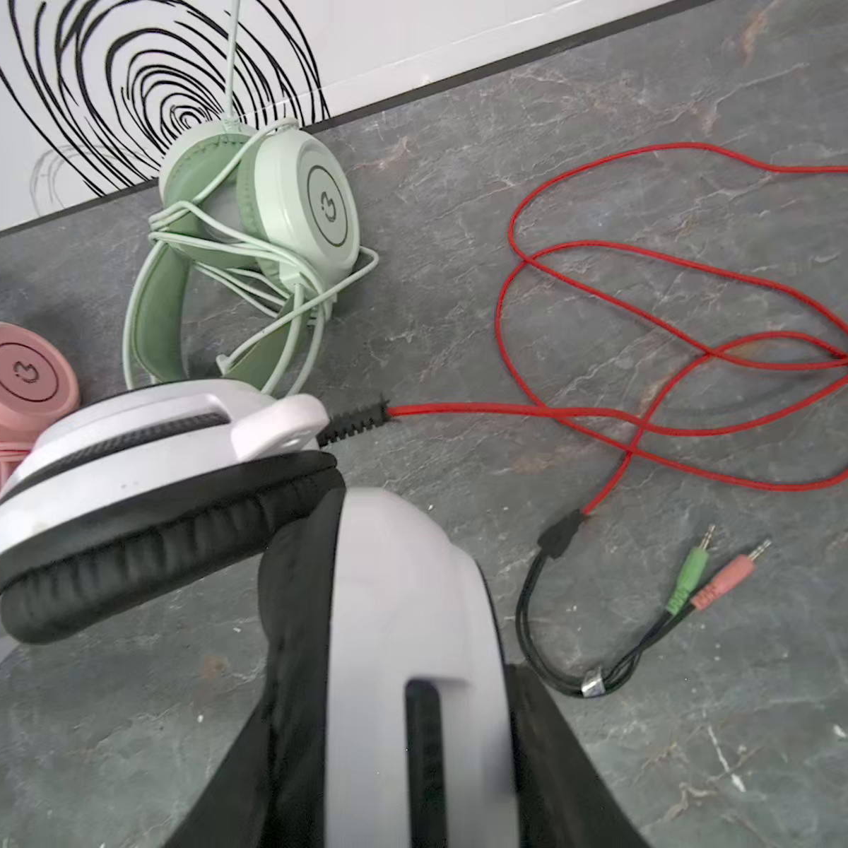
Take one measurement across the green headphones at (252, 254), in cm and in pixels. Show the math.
Actual span ~ 18.1 cm
Endpoints: (151, 250), (376, 260)
Span in pixels = sqrt((376 - 151)**2 + (260 - 250)**2) = 225 px
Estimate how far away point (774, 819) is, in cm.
20.8
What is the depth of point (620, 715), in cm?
23.6
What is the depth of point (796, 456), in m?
0.249
